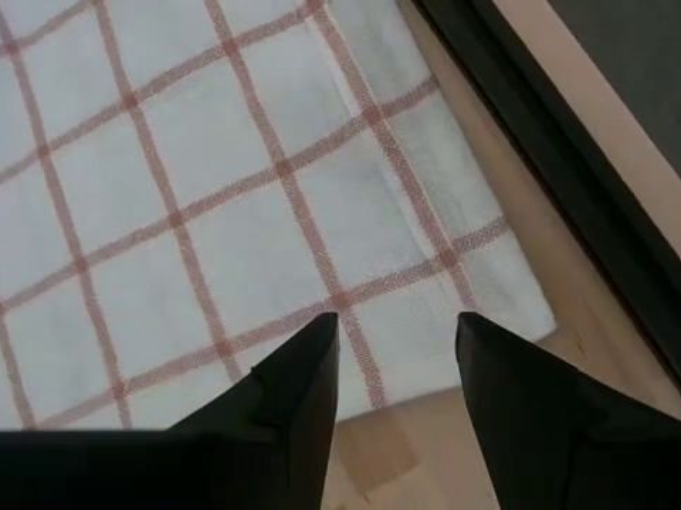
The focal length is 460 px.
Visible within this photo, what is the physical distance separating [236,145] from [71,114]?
97mm

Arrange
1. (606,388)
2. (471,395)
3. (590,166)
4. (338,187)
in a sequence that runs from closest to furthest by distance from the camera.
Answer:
(606,388), (471,395), (590,166), (338,187)

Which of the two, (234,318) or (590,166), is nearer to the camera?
(590,166)

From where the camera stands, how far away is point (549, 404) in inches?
2.52

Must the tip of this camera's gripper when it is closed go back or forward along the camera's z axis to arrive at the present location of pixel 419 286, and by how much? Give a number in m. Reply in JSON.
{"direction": "forward", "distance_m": 0.089}

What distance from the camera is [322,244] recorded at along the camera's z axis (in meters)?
0.209

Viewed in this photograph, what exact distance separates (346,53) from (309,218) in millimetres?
79

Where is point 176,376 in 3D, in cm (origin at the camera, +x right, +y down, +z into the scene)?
(-7.8, 5.8, 22.0)

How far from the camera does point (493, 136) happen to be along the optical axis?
19.6 centimetres

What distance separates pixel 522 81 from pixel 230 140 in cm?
13.3

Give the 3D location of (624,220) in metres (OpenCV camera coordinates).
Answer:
(0.107, -0.013, 0.167)

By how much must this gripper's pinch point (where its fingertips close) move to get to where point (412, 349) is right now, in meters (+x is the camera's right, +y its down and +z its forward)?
(0.016, 0.022, 0.088)

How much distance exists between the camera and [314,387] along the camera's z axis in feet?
0.229

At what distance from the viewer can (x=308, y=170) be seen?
0.213 meters

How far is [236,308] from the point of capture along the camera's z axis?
21.6cm

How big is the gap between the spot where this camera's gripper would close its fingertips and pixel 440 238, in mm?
97

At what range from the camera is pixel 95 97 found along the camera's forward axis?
242 millimetres

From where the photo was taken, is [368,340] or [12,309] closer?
[368,340]

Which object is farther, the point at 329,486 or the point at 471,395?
the point at 329,486

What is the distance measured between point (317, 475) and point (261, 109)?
0.594ft

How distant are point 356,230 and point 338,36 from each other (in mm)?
92

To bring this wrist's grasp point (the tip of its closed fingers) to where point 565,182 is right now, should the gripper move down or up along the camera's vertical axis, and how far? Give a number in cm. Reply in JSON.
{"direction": "up", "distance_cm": 4.7}

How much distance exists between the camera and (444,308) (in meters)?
0.195

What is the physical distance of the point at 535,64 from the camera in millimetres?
178

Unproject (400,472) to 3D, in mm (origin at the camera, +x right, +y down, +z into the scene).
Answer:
(26, 93, 194)

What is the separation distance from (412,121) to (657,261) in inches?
4.43

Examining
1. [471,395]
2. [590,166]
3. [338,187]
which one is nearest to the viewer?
[471,395]
